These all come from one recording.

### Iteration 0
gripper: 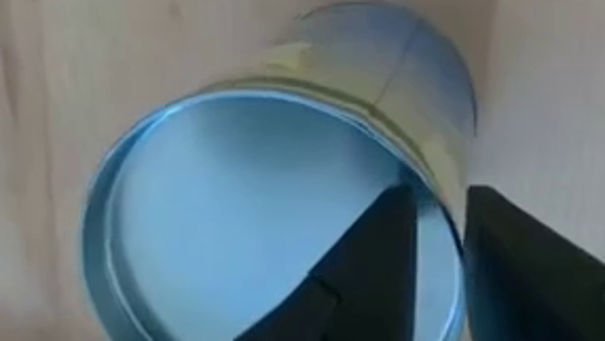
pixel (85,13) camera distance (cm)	21
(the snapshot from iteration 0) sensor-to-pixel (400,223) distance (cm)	9
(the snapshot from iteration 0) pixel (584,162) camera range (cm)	19

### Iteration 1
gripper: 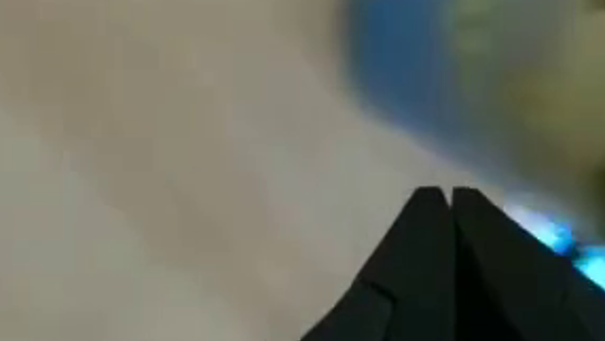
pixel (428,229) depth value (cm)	9
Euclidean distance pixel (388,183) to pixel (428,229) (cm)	10
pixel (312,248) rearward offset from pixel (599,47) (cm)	8
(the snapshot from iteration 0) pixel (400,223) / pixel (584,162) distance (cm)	12
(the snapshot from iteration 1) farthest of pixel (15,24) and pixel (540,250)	pixel (15,24)
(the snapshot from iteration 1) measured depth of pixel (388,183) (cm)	19
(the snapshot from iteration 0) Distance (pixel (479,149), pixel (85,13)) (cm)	13
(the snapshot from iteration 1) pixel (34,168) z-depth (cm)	15
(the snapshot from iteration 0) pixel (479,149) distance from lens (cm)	20
